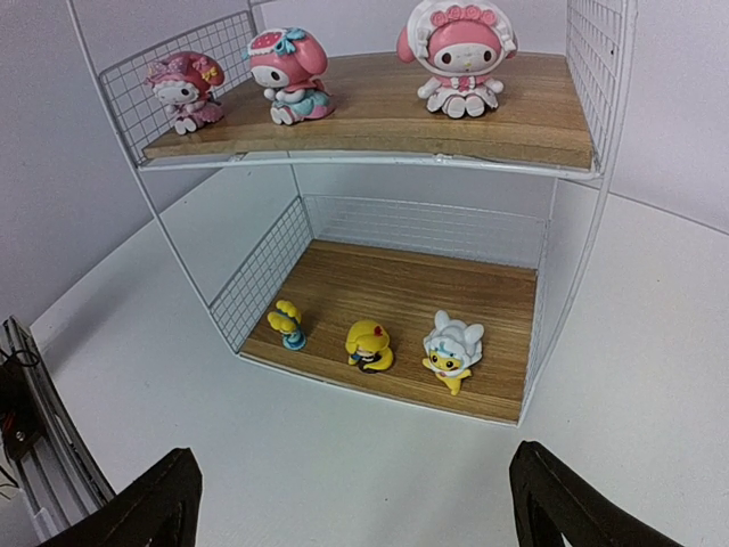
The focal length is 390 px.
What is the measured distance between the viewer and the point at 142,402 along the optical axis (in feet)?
1.266

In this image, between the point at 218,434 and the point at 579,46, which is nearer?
the point at 579,46

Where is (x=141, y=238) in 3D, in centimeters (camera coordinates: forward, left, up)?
(63.6, 38.9, 6.4)

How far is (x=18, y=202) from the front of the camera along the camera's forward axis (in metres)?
0.461

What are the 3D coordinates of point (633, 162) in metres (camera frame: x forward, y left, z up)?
(0.478, -0.423, 0.170)

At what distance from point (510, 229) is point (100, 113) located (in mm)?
680

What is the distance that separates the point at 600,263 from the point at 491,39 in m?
0.373

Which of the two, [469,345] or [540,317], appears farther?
[540,317]

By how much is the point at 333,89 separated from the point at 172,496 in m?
0.251

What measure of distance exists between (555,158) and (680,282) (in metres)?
0.390

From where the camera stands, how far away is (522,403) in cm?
30.8

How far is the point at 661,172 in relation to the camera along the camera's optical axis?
45.6 cm

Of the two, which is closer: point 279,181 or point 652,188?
point 652,188

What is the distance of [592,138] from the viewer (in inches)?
6.10

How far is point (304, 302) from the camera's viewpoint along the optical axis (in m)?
0.441

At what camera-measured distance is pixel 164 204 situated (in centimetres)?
70.7

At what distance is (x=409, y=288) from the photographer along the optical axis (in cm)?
43.1

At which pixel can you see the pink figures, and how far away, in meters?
[291,72], 0.183 meters
